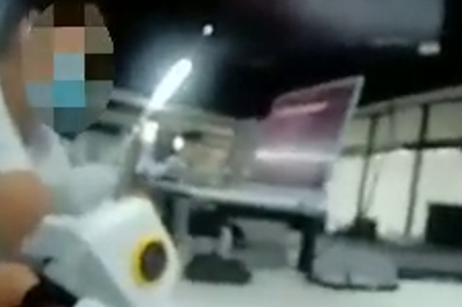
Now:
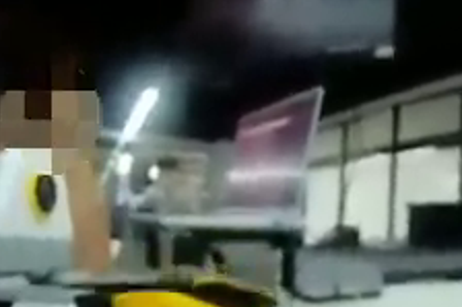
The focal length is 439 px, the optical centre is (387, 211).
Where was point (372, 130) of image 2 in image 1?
[401, 126]
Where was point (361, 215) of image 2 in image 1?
[381, 208]
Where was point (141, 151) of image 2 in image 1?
[168, 120]
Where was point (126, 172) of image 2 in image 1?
[151, 139]
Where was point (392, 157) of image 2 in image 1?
[417, 154]
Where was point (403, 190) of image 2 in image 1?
[424, 188]
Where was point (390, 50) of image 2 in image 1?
[435, 48]
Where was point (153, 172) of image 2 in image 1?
[178, 142]
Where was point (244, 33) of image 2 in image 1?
[287, 16]
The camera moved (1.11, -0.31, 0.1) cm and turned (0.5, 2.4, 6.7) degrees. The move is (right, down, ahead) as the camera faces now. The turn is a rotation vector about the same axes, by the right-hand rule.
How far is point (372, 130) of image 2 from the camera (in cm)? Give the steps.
In image 1: (401, 126)
Lens distortion: small
With the camera's turn undone = (401, 126) rotated by (-0.5, -2.4, -6.7) degrees = (373, 130)
Shift in x = 373 - 372 = 1 px, too small to triangulate
Estimated depth ≈ 514.3 cm
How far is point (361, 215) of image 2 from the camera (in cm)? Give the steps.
In image 1: (381, 208)
Lens distortion: small
With the camera's turn undone = (381, 208) rotated by (-0.5, -2.4, -6.7) degrees = (363, 214)
Shift in x = 363 - 361 = 2 px, too small to triangulate
Estimated depth ≈ 513.6 cm
